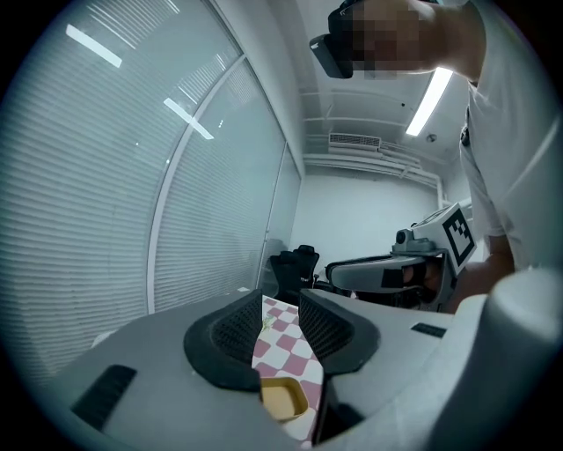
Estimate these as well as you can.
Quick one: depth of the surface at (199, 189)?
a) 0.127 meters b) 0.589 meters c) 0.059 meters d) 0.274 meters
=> b
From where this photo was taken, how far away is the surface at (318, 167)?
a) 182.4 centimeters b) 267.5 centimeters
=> b
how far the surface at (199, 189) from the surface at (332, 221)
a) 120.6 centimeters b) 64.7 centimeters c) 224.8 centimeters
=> c
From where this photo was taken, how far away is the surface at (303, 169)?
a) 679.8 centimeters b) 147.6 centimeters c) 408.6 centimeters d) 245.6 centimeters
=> d
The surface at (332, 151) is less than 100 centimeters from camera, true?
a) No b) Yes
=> a
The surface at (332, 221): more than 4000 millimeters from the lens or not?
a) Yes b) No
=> b
